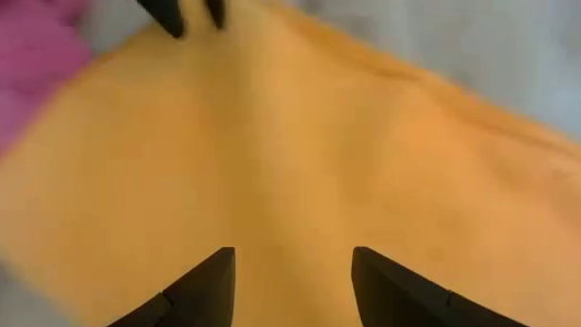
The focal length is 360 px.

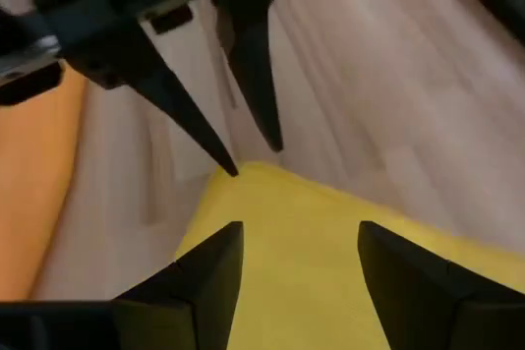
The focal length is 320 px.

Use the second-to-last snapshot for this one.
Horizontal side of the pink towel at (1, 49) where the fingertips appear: right
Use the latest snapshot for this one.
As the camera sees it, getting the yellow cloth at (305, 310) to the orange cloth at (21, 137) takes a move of 194mm to the left, 99mm up and 51mm forward.
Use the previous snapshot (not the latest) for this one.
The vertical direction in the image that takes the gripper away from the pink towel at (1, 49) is down.
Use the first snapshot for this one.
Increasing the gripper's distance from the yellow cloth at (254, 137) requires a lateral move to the right.
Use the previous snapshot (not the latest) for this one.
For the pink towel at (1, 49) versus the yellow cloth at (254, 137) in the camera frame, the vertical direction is up.
